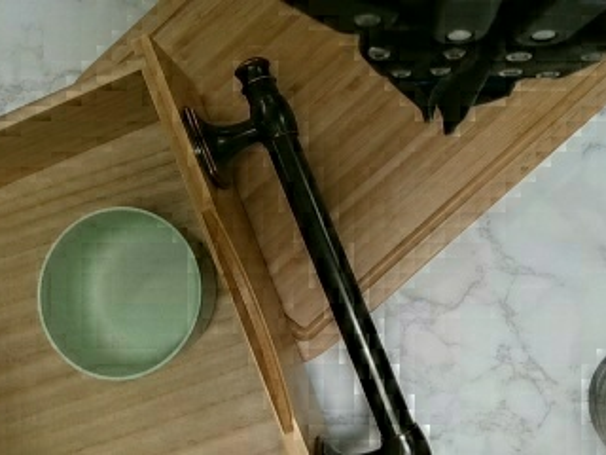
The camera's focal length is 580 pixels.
- can see the black handle: true
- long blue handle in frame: false
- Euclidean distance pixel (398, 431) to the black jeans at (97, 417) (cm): not in frame
